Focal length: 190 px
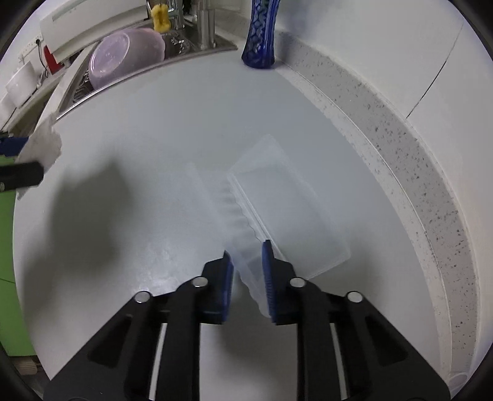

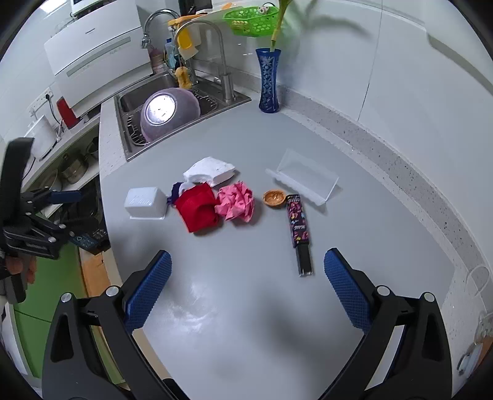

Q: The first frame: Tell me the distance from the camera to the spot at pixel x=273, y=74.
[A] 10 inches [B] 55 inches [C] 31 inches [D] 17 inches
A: A
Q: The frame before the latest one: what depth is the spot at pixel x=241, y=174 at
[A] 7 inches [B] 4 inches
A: A
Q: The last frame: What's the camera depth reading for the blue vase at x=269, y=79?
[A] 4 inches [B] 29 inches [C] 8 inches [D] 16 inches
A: D
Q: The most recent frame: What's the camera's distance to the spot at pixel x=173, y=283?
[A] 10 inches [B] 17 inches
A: A
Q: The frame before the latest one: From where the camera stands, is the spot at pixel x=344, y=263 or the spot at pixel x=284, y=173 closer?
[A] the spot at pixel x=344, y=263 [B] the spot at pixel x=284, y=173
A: A
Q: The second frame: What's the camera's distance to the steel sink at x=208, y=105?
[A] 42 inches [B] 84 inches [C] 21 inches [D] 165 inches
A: C
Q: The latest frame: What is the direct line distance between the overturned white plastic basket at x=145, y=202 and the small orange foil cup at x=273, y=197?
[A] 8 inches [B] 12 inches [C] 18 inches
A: A
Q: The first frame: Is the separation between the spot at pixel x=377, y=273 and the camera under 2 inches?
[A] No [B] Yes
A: A
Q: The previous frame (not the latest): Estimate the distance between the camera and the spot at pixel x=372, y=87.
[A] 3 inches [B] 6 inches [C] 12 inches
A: B
